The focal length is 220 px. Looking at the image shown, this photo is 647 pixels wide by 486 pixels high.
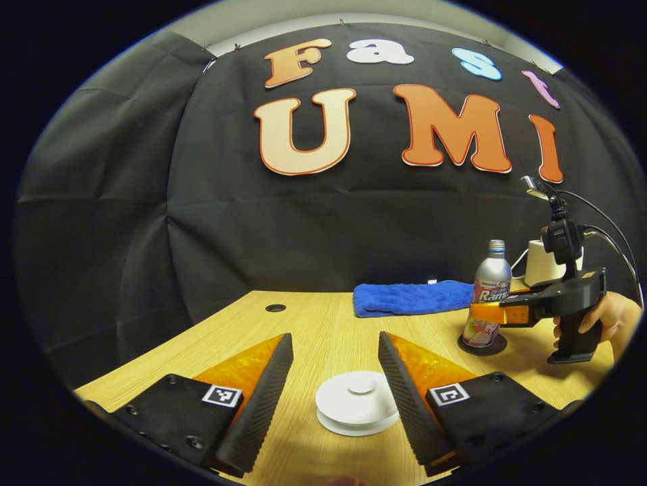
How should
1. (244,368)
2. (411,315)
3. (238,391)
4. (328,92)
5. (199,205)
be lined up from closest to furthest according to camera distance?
(238,391) < (244,368) < (411,315) < (328,92) < (199,205)

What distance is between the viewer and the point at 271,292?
2.164 feet

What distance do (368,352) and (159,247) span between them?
2.180 feet

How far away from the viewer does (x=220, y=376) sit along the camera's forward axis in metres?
0.082

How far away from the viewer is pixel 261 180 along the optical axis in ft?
1.959

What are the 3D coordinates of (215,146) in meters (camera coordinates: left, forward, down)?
(0.360, 0.585, -0.362)

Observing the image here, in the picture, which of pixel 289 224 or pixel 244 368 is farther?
pixel 289 224

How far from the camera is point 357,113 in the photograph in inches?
20.04

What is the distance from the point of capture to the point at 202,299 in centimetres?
64.6

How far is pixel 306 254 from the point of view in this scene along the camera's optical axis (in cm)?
62.5

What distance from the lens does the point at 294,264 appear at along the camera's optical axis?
635 millimetres

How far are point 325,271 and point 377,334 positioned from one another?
29.5 cm

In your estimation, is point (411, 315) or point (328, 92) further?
point (328, 92)

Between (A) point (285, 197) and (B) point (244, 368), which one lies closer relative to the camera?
(B) point (244, 368)

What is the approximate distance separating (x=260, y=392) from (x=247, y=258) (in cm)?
60.8

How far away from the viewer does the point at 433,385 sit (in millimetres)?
69

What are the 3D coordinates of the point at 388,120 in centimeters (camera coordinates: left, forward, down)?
(-17.8, 49.4, -39.1)

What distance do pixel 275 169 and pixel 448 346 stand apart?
2.105 ft

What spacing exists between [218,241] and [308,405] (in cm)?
59.0

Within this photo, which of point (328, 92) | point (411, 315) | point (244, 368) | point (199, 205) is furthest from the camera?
point (199, 205)

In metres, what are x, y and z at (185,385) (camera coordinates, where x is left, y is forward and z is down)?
(0.062, 0.060, 0.070)

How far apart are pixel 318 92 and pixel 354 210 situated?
44.8 cm

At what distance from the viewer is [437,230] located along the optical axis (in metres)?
0.542
